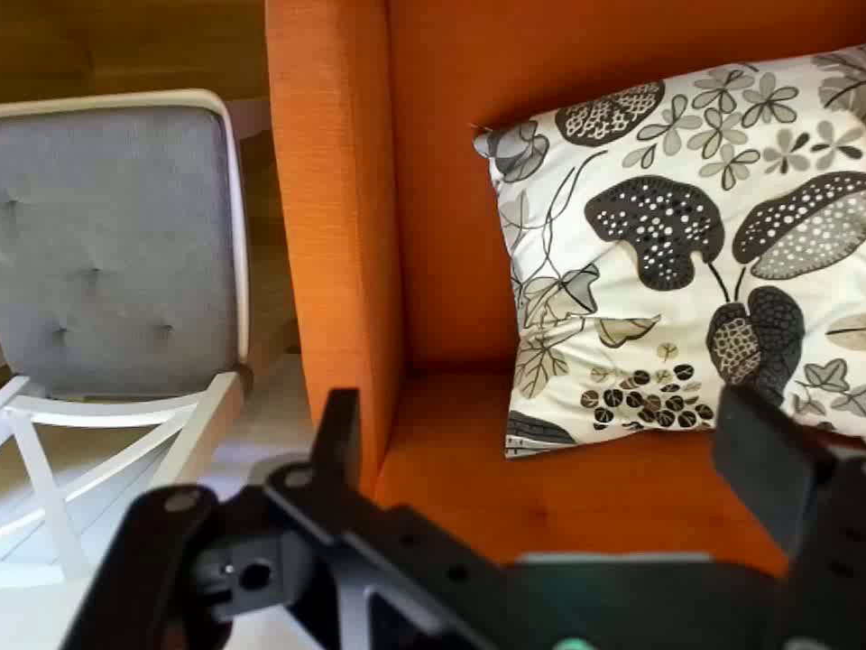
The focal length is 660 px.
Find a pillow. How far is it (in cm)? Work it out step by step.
Location: (706, 263)
Edges: (694, 431), (698, 72)
Size in the image = sqrt((698 - 694)**2 + (431 - 72)**2) = 359 px
True size ~ 38.1 cm
Distance from the camera = focal length * true size / size in the image = 660 * 38.1 / 359 = 70.0 cm
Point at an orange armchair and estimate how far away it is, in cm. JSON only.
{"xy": [336, 181], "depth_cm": 64.7}
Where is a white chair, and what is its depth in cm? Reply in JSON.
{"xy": [53, 506], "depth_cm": 80.8}
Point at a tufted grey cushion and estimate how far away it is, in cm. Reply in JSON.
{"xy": [98, 244], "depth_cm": 91.1}
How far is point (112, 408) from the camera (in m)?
0.942
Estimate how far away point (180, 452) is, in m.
0.831
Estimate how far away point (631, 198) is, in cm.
69.0
